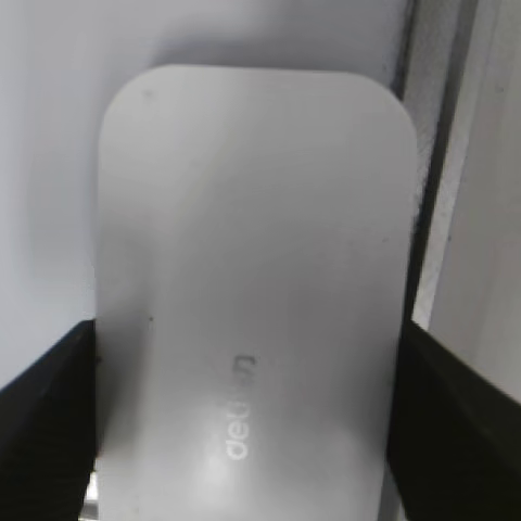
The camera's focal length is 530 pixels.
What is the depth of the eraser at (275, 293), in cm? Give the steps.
Actual size: about 5.9 cm
Edges: (97, 292), (402, 295)
Apparent size = sqrt((402 - 97)^2 + (295 - 292)^2) = 305 px
Depth = focal length * actual size / apparent size = 530 * 5.9 / 305 = 10.3 cm
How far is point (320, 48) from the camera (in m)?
0.14
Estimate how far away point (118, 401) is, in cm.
10.6
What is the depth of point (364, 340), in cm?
10.4
